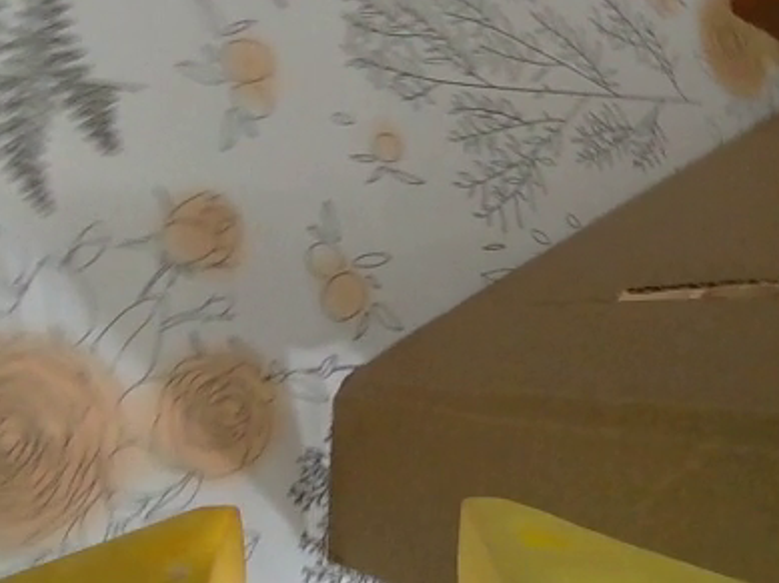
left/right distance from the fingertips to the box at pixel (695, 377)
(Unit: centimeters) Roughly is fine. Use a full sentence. Taken left-right from the claw, the box at pixel (695, 377) is located 5 cm to the right.
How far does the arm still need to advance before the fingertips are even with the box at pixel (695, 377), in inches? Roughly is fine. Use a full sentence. Ignoring sideways offset, the box at pixel (695, 377) is ahead of the fingertips along the tool axis by 1 in.
